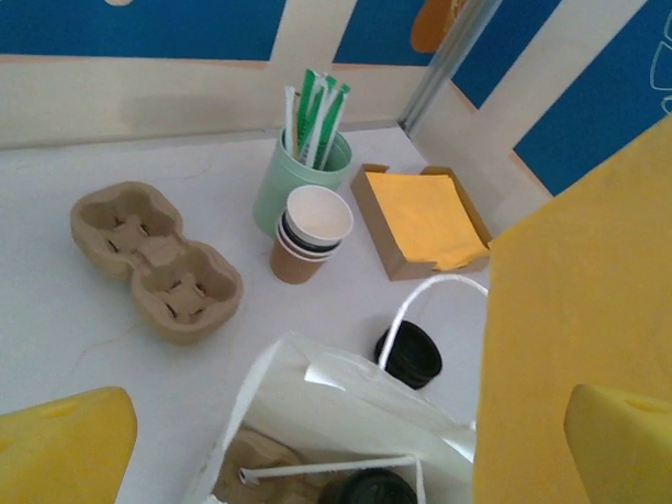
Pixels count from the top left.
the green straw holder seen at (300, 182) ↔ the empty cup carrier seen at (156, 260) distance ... 20 centimeters
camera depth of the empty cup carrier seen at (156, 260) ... 49 centimeters
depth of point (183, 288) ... 52 centimeters
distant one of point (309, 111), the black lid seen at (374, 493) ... Point (309, 111)
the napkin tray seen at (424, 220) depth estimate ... 76 centimeters
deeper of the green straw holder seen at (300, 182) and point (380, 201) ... Point (380, 201)
